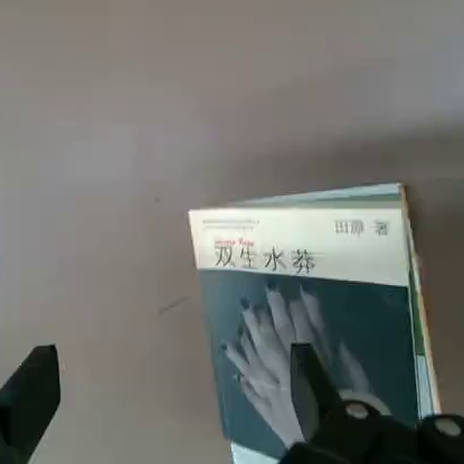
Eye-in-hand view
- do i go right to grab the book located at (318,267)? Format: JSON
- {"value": true}
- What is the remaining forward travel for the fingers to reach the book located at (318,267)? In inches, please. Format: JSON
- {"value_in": 5.7}
